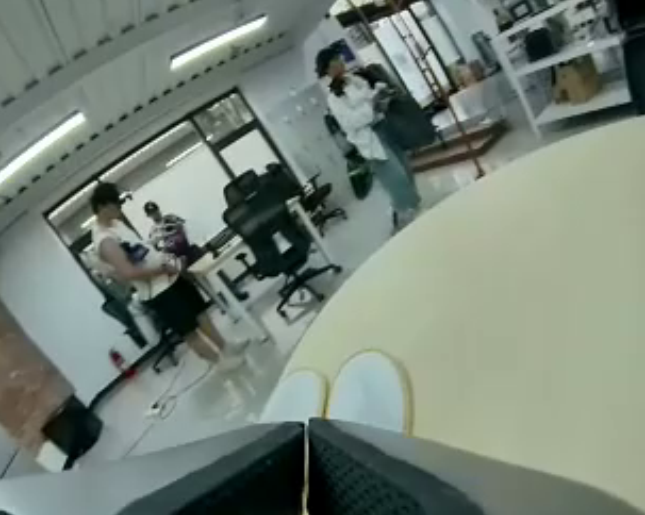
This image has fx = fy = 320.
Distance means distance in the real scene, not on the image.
Operator: What is the direct line distance between the spot at pixel (167, 30) and the spot at pixel (301, 75)? Reply in plain English.
Robot: The distance from the spot at pixel (167, 30) to the spot at pixel (301, 75) is 2.91 meters.
Operator: Roughly how far is the spot at pixel (216, 205) from the spot at pixel (288, 109) in the actual scene? Reply in plain English.
Robot: The distance from the spot at pixel (216, 205) to the spot at pixel (288, 109) is 1.83 meters.
Operator: Which sits further from the lens, the spot at pixel (216, 205) or the spot at pixel (309, 367)? Reply in plain English.
Robot: Between the spot at pixel (309, 367) and the spot at pixel (216, 205), the greater distance from the camera belongs to the spot at pixel (216, 205).
Operator: Estimate, in the real 3D scene, the distance from the spot at pixel (7, 296) to the spot at pixel (309, 367). Reply in plain English.
Robot: From the spot at pixel (7, 296) to the spot at pixel (309, 367) it is 5.14 meters.
Operator: I want to know how far the spot at pixel (167, 30) is from the camera. Reply in plain English.
Robot: The camera sees the spot at pixel (167, 30) at a depth of 2.46 meters.
Operator: How far into the scene is the spot at pixel (301, 75), counting from the camera? Reply in plain English.
Robot: Seen from the camera, the spot at pixel (301, 75) lies at a depth of 4.99 meters.
Operator: Need depth of the spot at pixel (7, 296) from the camera. Reply in plain English.
Robot: From the viewpoint of this photo, the spot at pixel (7, 296) is 3.29 meters away.
